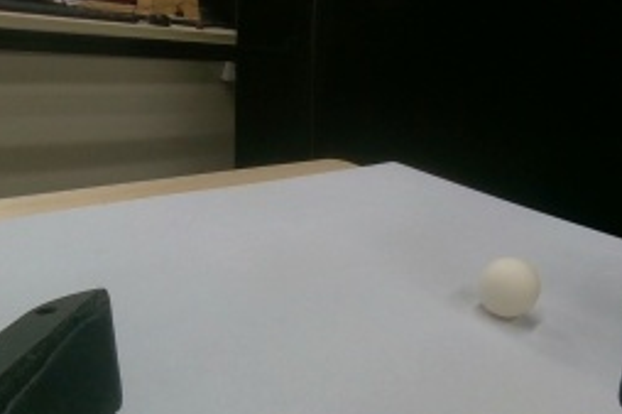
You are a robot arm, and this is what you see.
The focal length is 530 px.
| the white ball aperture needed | 0.04 m |
